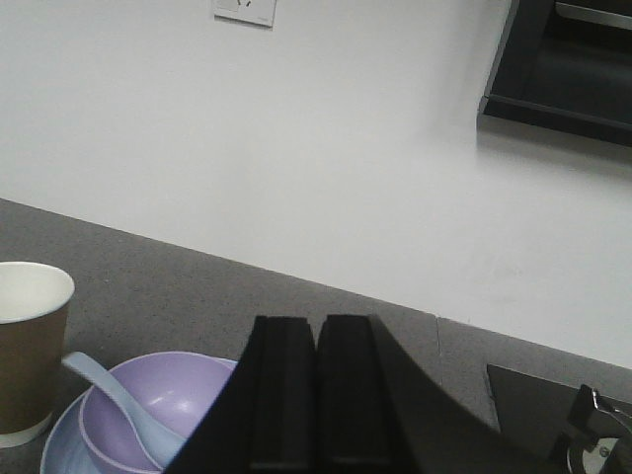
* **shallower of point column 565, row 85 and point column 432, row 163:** point column 565, row 85
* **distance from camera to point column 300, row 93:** 27.2 in
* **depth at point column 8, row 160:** 32.1 in
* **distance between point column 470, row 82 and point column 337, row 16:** 7.7 in
